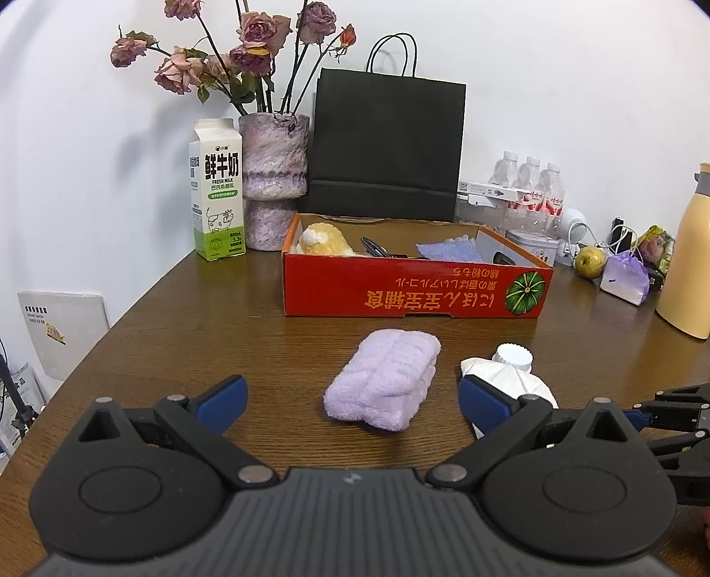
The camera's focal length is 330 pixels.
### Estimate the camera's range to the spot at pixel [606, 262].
50.3 cm

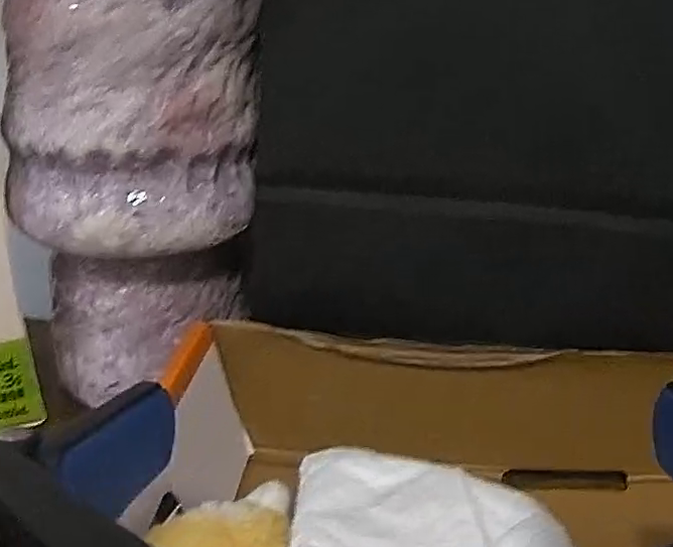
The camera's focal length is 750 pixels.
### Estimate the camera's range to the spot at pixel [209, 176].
31.9 cm

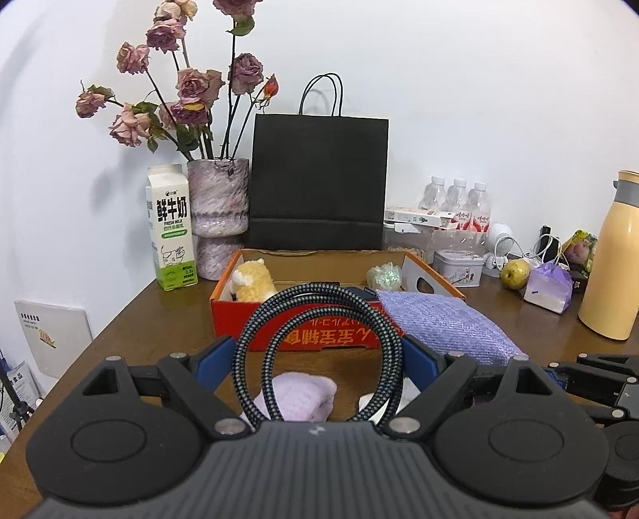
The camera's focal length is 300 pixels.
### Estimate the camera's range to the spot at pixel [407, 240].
59.1 cm

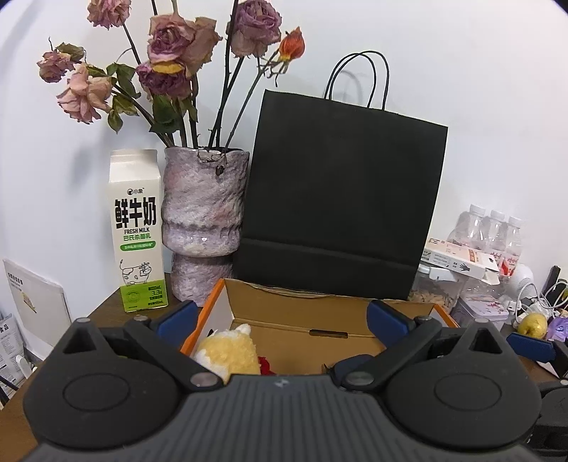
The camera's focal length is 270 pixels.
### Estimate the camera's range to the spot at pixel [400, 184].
31.5 cm

